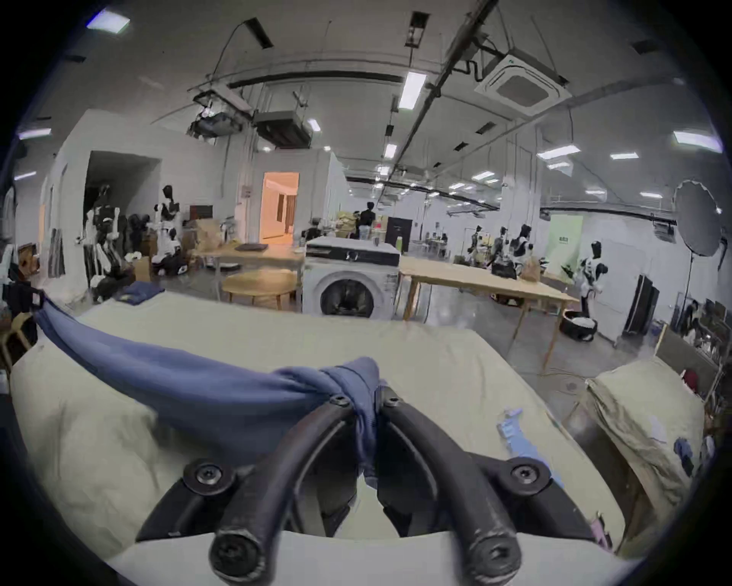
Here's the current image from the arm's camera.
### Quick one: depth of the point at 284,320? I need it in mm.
860 millimeters

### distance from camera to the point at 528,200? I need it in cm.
475.6 centimeters

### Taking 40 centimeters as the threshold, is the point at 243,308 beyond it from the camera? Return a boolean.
true

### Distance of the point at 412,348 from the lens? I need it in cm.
76.2 centimeters

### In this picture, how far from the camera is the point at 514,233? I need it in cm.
511.7 centimeters

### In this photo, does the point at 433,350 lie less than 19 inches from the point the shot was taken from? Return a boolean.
false

